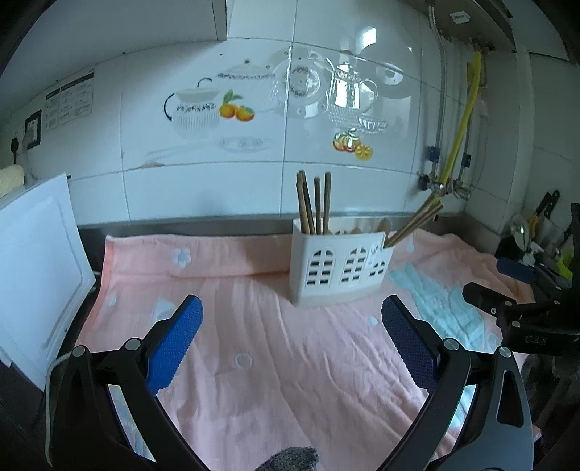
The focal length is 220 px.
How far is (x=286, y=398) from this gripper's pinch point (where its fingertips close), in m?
0.193

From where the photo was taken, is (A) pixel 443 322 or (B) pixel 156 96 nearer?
(B) pixel 156 96

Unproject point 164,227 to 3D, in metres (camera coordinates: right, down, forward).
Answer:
(-0.251, -0.013, 0.391)

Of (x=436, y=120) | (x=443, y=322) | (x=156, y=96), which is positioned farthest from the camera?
(x=436, y=120)

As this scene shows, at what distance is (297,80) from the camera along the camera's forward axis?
348 millimetres

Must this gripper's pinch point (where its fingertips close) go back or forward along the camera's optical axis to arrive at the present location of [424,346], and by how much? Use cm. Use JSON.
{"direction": "back", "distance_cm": 6.5}

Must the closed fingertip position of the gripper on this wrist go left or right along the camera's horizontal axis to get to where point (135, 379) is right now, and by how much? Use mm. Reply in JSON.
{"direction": "left", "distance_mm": 49}

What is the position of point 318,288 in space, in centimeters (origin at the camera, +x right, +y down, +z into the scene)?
(4.5, 9.4, 37.4)

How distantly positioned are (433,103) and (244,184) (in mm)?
520

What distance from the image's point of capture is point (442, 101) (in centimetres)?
37.6

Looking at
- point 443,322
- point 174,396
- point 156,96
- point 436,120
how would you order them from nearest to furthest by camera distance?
point 174,396 → point 156,96 → point 443,322 → point 436,120

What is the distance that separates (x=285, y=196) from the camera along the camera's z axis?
450 mm

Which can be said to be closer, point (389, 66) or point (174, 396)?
point (174, 396)

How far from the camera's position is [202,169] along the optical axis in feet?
1.260

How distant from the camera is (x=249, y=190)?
0.428 meters

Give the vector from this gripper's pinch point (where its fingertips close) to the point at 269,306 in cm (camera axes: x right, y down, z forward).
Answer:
(-3.8, 9.2, 24.3)

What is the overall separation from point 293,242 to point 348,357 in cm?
19.9

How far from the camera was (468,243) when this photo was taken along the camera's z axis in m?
0.589

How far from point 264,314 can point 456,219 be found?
65.8cm

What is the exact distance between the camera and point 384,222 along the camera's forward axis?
41.0 centimetres

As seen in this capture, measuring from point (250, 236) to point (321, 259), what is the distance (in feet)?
0.521

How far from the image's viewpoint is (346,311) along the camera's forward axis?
0.373 meters

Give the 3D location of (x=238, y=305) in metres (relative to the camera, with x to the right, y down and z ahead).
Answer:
(-0.092, 0.124, 0.365)

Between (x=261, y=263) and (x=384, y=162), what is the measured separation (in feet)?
1.161

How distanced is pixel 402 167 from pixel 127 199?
62.9cm

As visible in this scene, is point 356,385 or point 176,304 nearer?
point 356,385

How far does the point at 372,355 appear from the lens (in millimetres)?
285
